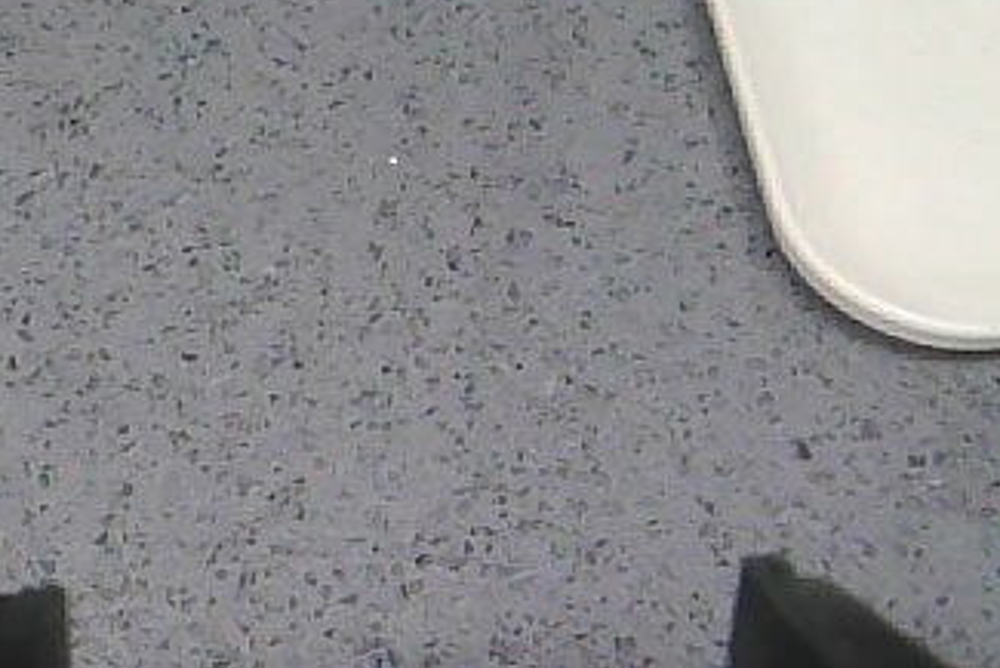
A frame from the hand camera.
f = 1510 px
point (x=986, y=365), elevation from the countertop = 0.0 cm
